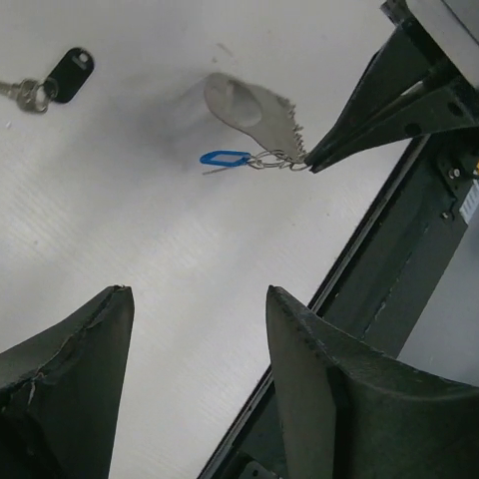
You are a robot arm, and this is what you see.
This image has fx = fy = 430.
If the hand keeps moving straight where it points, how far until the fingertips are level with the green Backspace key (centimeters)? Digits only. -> green Backspace key not found
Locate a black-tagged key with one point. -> 35,86
